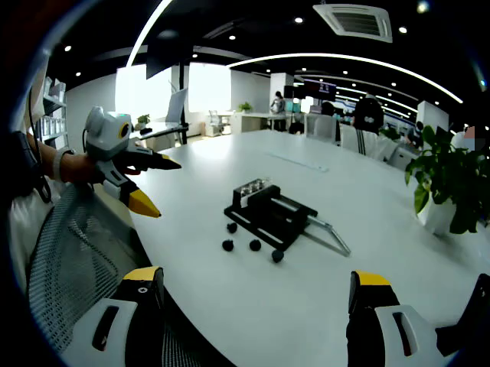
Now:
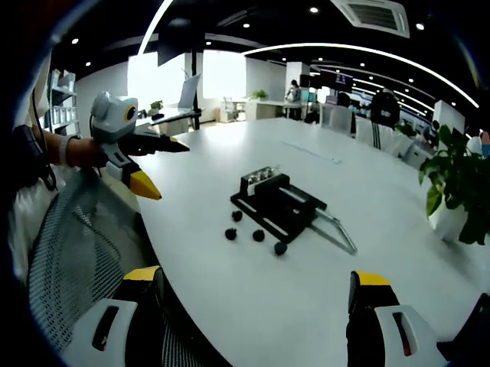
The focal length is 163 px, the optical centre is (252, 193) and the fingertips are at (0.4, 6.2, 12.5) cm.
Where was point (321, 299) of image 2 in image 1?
[322, 301]
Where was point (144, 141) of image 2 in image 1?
[136, 158]
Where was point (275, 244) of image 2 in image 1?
[271, 253]
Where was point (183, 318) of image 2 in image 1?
[182, 322]
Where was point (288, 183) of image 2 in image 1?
[279, 194]
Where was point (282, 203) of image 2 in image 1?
[274, 213]
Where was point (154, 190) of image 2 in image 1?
[153, 208]
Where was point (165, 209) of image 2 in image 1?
[160, 223]
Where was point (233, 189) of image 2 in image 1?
[226, 202]
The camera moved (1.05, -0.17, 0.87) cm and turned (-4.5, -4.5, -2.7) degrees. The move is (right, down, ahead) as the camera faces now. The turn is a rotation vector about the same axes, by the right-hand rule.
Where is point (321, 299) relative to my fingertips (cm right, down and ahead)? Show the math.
In image 1: (322, 301)
Lens distortion: too large to triangulate
Depth ≈ 16.4 cm
Right of the camera ≈ 9.0 cm
Down from the camera ≈ 13.7 cm
From the fingertips = (right, down, depth) − fingertips = (9.0, 13.7, 16.4) − (0.4, 6.2, 12.5) = (8.6, 7.5, 3.9) cm
Would closing now pinch that exact spot? no
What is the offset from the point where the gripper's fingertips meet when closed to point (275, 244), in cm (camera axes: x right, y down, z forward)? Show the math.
In image 1: (271, 253)
Lens distortion: small
Without the rotation = (271, 253) rotated by (4.5, 4.5, 2.7) degrees = (281, 241)
Disparity in x = 281 − 275 = 6 px, too small to triangulate
Depth ≈ 24.1 cm
Right of the camera ≈ 3.5 cm
Down from the camera ≈ 7.9 cm
From the fingertips = (right, down, depth) − fingertips = (3.5, 7.9, 24.1) − (0.4, 6.2, 12.5) = (3.1, 1.7, 11.6) cm
Would closing now pinch that exact spot? no
